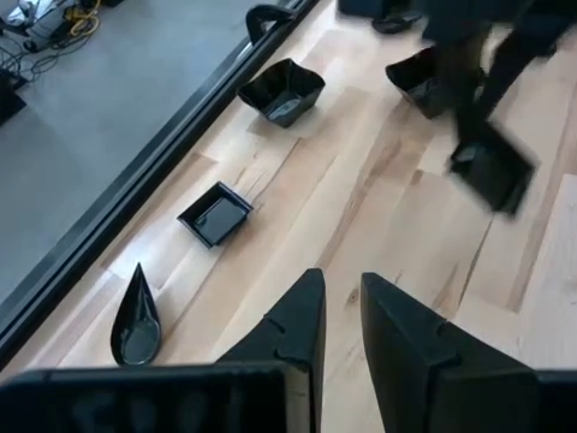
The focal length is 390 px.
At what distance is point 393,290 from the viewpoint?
91 millimetres

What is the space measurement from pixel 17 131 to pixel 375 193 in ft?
8.423

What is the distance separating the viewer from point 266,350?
6.4cm

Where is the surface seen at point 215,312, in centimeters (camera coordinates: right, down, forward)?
(-6.8, 9.1, 37.2)

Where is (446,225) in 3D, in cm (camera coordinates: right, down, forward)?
(15.0, 0.9, 36.0)

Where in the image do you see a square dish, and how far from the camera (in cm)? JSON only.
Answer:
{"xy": [214, 215], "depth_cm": 43.0}

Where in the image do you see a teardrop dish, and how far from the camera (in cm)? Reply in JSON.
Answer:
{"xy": [135, 324], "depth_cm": 37.5}

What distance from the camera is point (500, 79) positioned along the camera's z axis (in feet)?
0.716

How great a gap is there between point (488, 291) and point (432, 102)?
22.3 centimetres

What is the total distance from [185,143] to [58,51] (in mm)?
2877

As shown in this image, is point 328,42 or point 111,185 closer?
point 328,42

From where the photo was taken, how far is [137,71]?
236.8 cm

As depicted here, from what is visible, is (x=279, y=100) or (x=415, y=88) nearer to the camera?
(x=415, y=88)

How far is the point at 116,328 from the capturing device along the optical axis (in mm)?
371

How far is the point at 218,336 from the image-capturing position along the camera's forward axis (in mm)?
358

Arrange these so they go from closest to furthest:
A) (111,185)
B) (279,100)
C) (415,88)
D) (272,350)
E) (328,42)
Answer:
(272,350) < (415,88) < (279,100) < (328,42) < (111,185)

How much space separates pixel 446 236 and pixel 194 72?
215.0 centimetres

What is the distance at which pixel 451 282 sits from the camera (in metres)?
0.330

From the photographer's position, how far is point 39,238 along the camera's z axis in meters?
1.794
